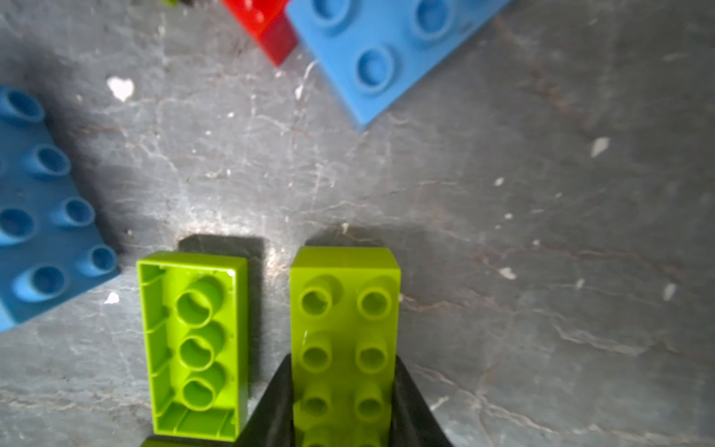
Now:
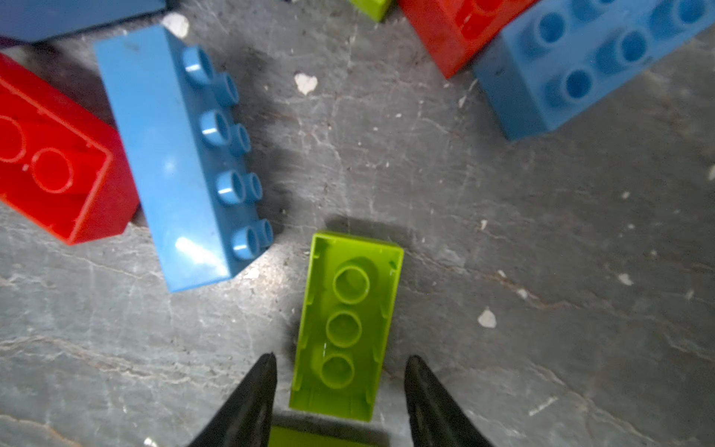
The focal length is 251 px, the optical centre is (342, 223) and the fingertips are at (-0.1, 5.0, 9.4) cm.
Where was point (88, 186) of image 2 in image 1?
out of view
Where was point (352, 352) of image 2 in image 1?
[208, 375]
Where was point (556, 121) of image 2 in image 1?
[367, 110]
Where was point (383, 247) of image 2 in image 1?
[215, 268]
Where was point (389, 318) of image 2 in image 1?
[235, 341]
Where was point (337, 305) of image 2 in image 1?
[184, 330]
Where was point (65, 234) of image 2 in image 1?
out of view
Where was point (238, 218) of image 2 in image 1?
[44, 253]
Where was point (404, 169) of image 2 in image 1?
[248, 175]
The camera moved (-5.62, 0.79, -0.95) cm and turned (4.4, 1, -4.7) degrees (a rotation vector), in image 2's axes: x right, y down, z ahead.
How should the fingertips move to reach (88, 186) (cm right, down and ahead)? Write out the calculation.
Same point in image 1: out of view, so can't triangulate
Depth by eye: about 8.4 cm
Right of the camera = (x - centre x) * depth / focal length = (88 - 342) * 8.4 / 251 = -8.5 cm
Down from the camera = (y - centre y) * depth / focal length = (186 - 223) * 8.4 / 251 = -1.2 cm
From the fingertips = (right, down, depth) - fingertips = (-8.5, -1.2, 8.4) - (-0.1, 5.0, 9.4) = (-8.4, -6.2, -1.0) cm
Between the fingers? no
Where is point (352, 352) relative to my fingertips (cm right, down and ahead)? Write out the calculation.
Same point in image 1: (208, 375)
Lens distortion: small
Without the rotation = (208, 375) rotated by (-4.4, -1, 4.7) degrees = (182, 392)
Shift in x = 182 - 352 = -170 px
Pixels from centre = 182 - 342 = -160 px
Depth = (focal length * move right - pixels from centre * move ahead) / shift = (251 * (-5.62) - (-160) * (-0.95)) / (-170) = (-1410.62 - 152) / (-170) = -1562.62 / (-170) = 9.2 cm
Right of the camera: about 0.4 cm
Down from the camera: about 4.4 cm
From the fingertips = (right, down, depth) - fingertips = (0.4, 4.4, 9.2) - (-0.1, 5.0, 9.4) = (0.5, -0.6, -0.2) cm
Between the fingers? yes
